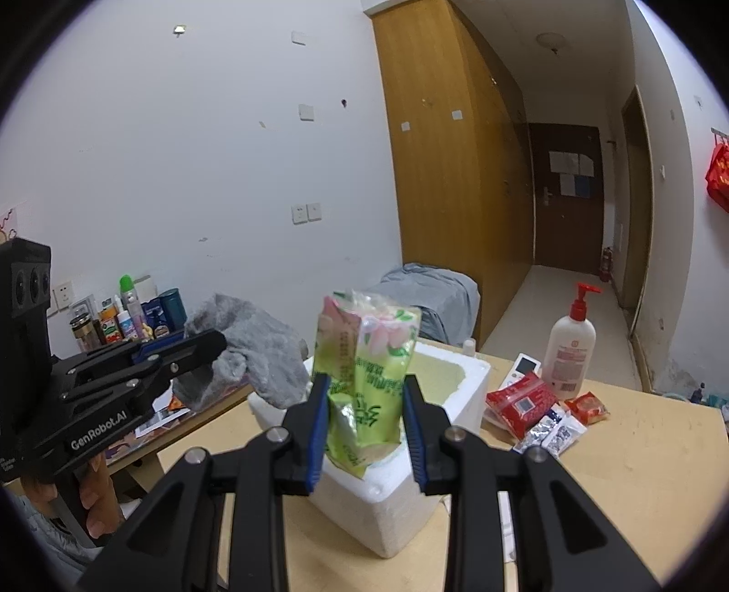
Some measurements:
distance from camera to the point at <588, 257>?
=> Approx. 288.7 cm
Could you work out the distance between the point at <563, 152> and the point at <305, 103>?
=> Approx. 345.3 cm
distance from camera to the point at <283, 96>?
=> Approx. 100.1 cm
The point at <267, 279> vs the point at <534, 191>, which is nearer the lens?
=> The point at <267, 279>
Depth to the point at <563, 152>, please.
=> Approx. 257.2 cm
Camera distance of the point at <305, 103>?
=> Approx. 109.7 cm
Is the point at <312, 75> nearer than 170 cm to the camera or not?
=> Yes
